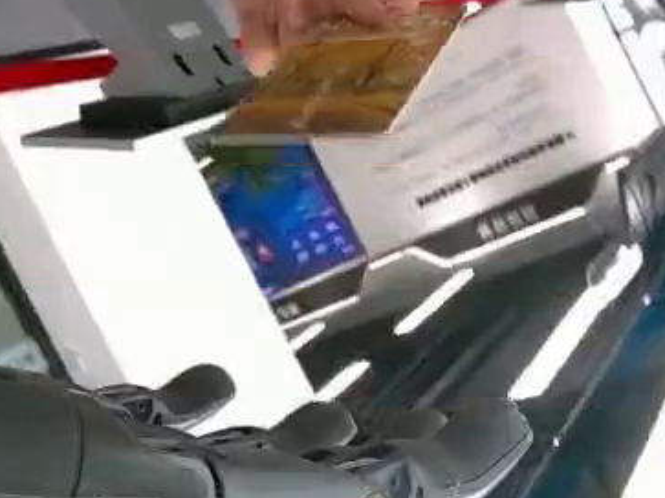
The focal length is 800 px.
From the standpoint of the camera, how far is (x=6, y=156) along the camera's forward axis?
328.6cm

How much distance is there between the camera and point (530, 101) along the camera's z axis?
682.9cm

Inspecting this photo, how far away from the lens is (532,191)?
23.277ft

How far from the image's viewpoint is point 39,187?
3331 mm

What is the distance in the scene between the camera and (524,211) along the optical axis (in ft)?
23.59

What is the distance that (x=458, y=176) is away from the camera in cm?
744.3

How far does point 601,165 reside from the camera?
667.7 centimetres

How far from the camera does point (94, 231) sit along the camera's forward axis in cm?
345.6
